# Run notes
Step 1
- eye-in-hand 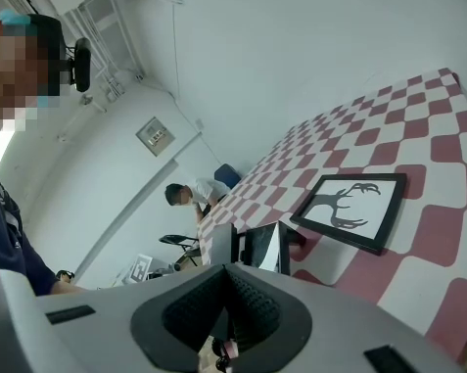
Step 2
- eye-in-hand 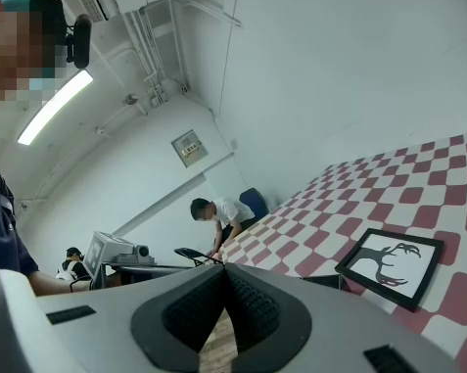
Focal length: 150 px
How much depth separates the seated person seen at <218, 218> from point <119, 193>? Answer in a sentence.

Subtracting the depth of the seated person seen at <218, 218> from that of point <119, 193> gives 0.64 metres.

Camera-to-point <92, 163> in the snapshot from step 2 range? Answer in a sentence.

Point <92, 163> in the snapshot from step 2 has a depth from the camera of 2.17 metres.

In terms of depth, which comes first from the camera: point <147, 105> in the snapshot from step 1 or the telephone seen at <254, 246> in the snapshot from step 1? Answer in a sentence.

Looking at point <147, 105> in the snapshot from step 1 and the telephone seen at <254, 246> in the snapshot from step 1, the camera sits closer to the telephone seen at <254, 246> in the snapshot from step 1.

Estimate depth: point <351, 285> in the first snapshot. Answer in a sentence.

Judging by eye, point <351, 285> in the first snapshot is 0.14 metres from the camera.

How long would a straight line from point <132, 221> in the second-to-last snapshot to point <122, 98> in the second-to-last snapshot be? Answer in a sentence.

The distance separating point <132, 221> in the second-to-last snapshot and point <122, 98> in the second-to-last snapshot is roughly 2.22 metres.

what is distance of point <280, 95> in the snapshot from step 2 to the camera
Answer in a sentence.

The depth of point <280, 95> in the snapshot from step 2 is 1.04 metres.

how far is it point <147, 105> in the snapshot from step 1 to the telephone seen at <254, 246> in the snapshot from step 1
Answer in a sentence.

From point <147, 105> in the snapshot from step 1 to the telephone seen at <254, 246> in the snapshot from step 1 it is 2.94 metres.

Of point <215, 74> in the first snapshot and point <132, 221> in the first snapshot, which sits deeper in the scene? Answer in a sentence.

Out of point <215, 74> in the first snapshot and point <132, 221> in the first snapshot, the one further from the camera is point <132, 221> in the first snapshot.

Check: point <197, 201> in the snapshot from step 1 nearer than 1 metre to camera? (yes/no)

no

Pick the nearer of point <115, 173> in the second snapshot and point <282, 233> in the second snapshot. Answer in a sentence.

Measured from the camera, the closer of point <115, 173> in the second snapshot and point <282, 233> in the second snapshot is point <282, 233> in the second snapshot.

